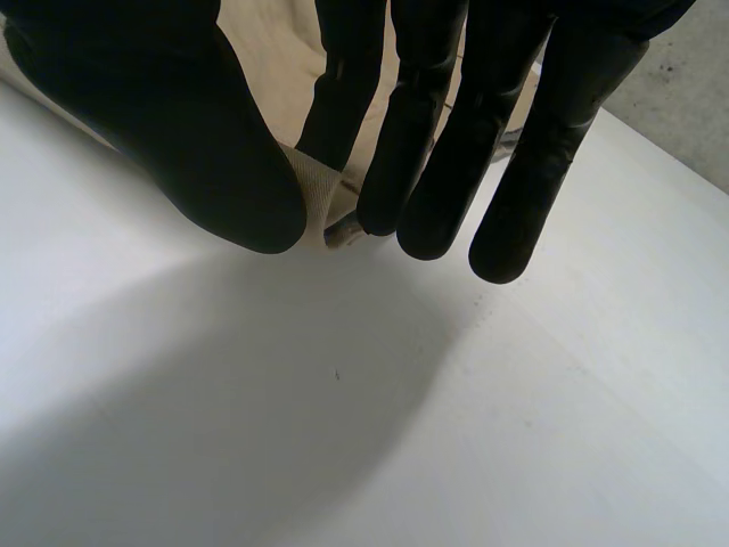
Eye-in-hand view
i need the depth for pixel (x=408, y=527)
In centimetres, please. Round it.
12 cm.

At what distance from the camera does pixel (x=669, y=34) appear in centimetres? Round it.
55 cm.

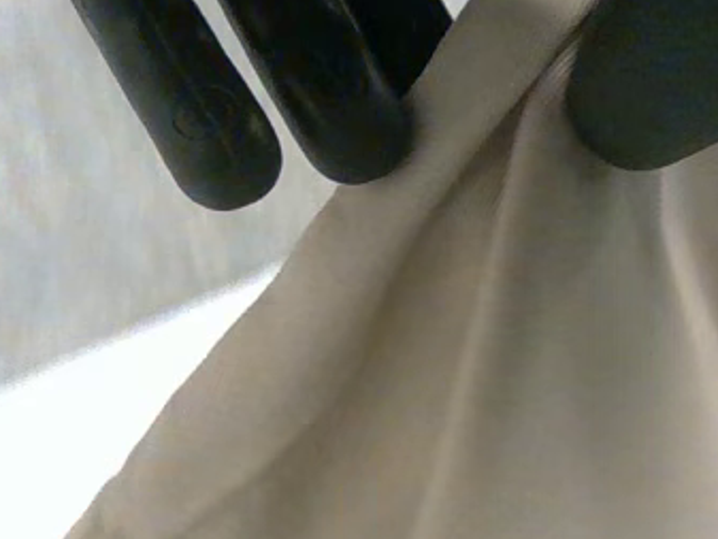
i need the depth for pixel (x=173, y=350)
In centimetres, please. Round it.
59 cm.

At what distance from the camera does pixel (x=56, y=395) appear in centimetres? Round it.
58 cm.

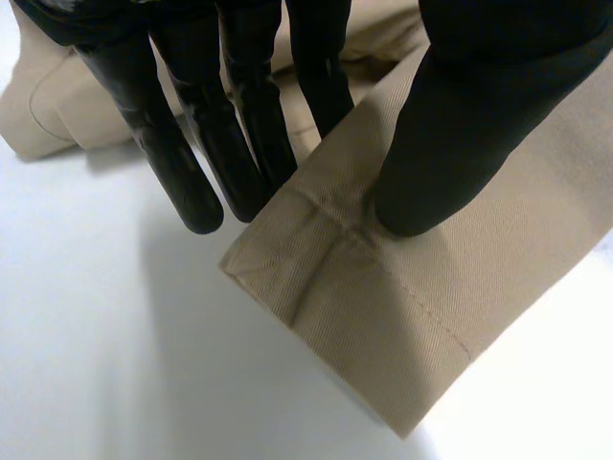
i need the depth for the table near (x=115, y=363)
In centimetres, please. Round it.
17 cm.

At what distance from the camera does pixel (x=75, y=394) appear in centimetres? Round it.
17 cm.

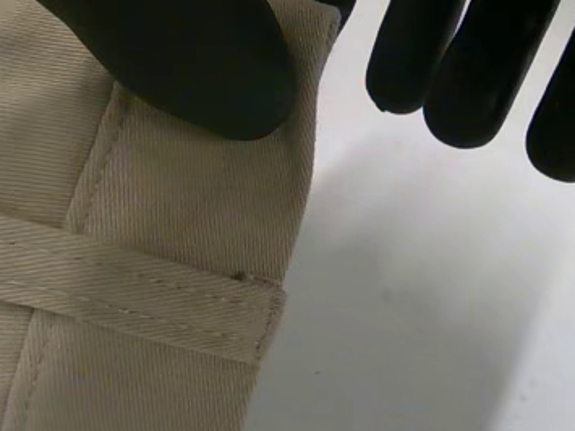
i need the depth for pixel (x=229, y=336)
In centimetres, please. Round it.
12 cm.

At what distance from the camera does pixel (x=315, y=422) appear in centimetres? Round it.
16 cm.

